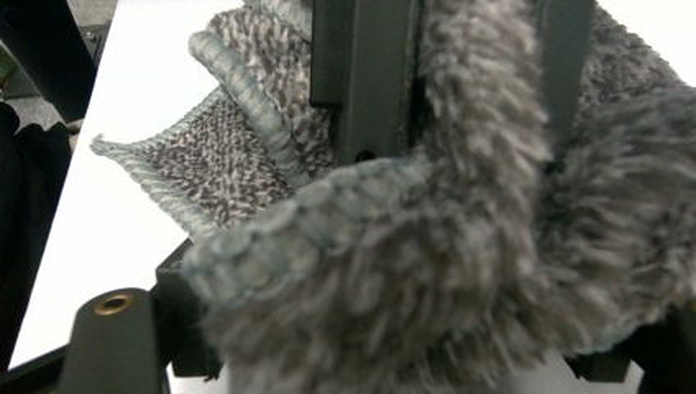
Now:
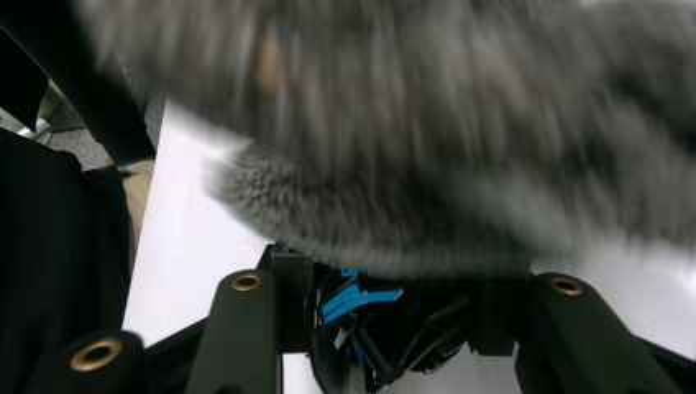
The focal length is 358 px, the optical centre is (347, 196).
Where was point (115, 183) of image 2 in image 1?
[60, 139]
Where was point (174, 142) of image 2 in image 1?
[118, 76]
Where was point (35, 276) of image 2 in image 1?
out of view
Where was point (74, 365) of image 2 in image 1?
on the gripper
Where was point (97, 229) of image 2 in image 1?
[30, 186]
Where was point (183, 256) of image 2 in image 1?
[119, 207]
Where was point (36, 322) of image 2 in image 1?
out of view
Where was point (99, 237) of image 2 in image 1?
[32, 195]
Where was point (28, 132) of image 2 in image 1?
out of view
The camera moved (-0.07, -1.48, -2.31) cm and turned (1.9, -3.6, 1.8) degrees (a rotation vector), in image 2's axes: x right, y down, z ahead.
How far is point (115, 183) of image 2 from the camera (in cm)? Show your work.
In image 1: (60, 139)
Lens distortion: small
With the camera's turn undone = (60, 139) rotated by (-1.9, 3.6, -1.8) degrees = (95, 162)
Parallax in y = 162 - 183 = -21 px
Pixels from centre = 162 - 196 = -34 px
Depth = (focal length · move down - pixels from centre · move ahead) / parallax = (358 · (-1.48) - (-34) · (-2.31)) / (-21) = (-529.84 - 78.54) / (-21) = -608.38 / (-21) = 29.0 cm
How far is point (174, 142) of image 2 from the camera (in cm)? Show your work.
In image 1: (118, 76)
Lens distortion: small
With the camera's turn undone = (118, 76) rotated by (-1.9, 3.6, -1.8) degrees = (147, 100)
Parallax in y = 100 - 142 = -42 px
Pixels from centre = 100 - 196 = -96 px
Depth = (focal length · move down - pixels from centre · move ahead) / parallax = (358 · (-1.48) - (-96) · (-2.31)) / (-42) = (-529.84 - 221.76) / (-42) = -751.6 / (-42) = 17.9 cm
